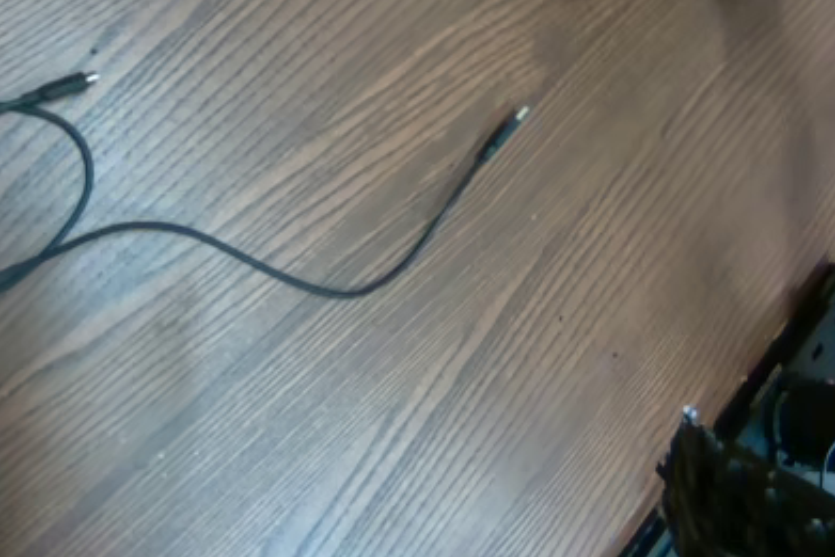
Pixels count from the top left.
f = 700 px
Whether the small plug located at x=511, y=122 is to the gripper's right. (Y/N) Y
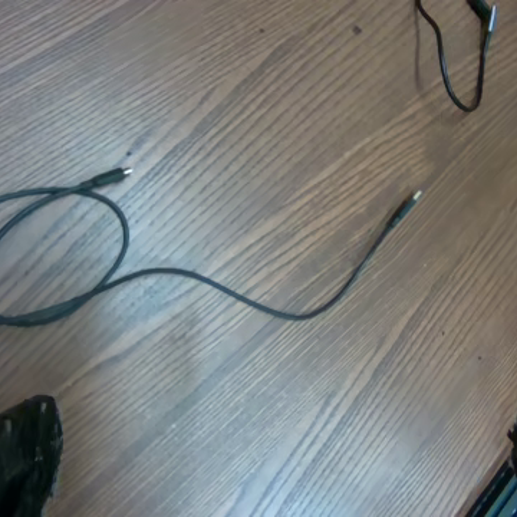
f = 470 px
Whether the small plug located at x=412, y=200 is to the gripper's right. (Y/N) Y
